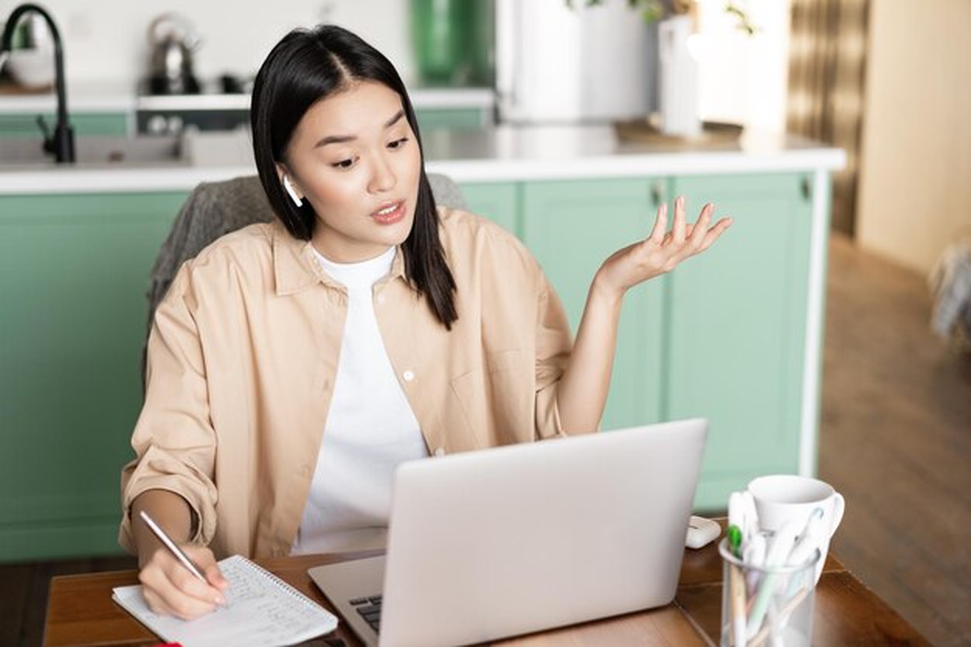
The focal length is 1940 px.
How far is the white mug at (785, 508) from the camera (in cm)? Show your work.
Endpoints: (749, 482), (829, 552)
True size ~ 11.2 cm
Apparent size = sqrt((829 - 749)**2 + (552 - 482)**2) = 106 px
Distance = focal length * true size / apparent size = 1940 * 11.2 / 106 = 205.0 cm
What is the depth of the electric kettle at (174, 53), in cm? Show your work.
Endpoints: (174, 13), (174, 95)
True size ~ 29.7 cm
Apparent size = 95 - 13 = 82 px
Distance = focal length * true size / apparent size = 1940 * 29.7 / 82 = 702.7 cm
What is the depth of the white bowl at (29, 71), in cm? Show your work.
Endpoints: (4, 68), (55, 68)
True size ~ 17.2 cm
Apparent size = 55 - 4 = 51 px
Distance = focal length * true size / apparent size = 1940 * 17.2 / 51 = 654.3 cm
